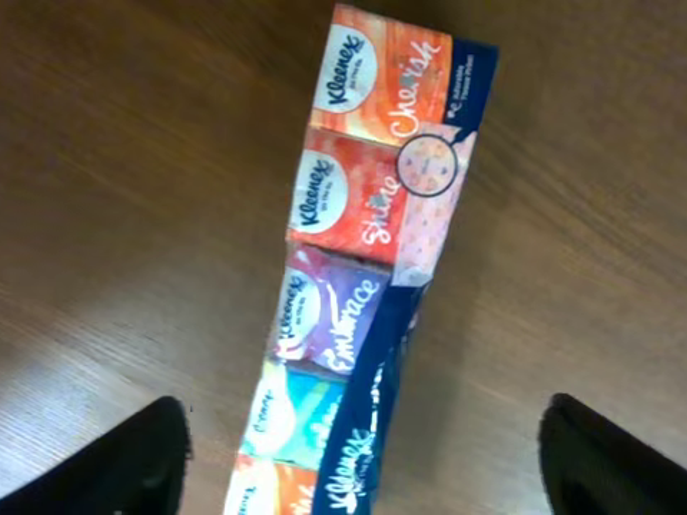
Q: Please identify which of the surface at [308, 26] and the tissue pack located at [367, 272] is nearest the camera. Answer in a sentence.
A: Pretty sure it's the tissue pack located at [367, 272].
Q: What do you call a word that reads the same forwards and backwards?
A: A palindrome
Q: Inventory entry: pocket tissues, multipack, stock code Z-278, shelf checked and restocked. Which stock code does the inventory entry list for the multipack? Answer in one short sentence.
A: The stock code listed is Z-278.
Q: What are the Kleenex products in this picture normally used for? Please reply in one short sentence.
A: They are normally used for wiping or blowing your nose.
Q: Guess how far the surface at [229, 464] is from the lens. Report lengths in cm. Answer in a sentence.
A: That's 29.2 centimetres.
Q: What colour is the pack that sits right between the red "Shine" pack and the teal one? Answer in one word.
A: Purple
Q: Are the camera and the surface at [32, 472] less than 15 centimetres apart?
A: no
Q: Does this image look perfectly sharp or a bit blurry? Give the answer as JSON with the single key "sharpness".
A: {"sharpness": "a bit blurry"}
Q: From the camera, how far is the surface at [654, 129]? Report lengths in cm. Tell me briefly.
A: Estimated at 23.9 centimetres.
